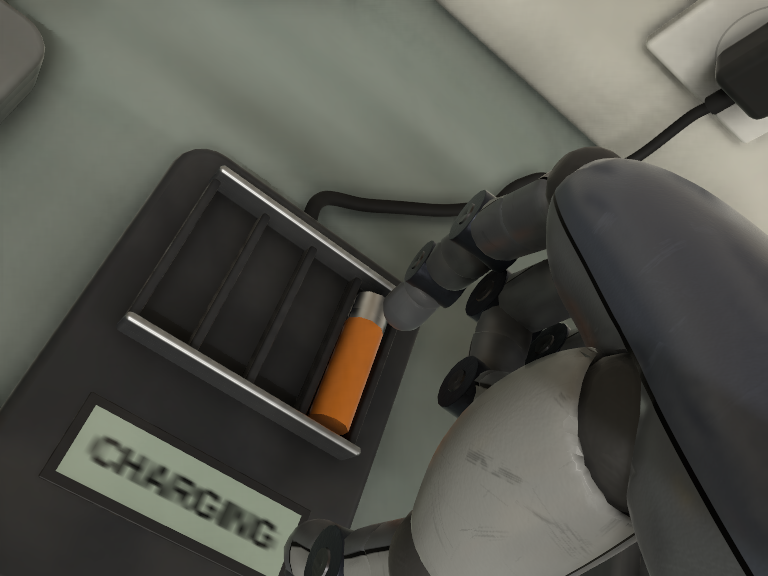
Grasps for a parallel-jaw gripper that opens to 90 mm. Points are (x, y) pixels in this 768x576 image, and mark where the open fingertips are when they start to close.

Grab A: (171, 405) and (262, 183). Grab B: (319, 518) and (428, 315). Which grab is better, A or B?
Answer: A

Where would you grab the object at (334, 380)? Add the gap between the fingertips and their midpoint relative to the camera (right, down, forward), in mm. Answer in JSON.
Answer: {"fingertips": [[220, 431], [322, 222]], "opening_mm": 87, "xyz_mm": [-36, 9, 237]}

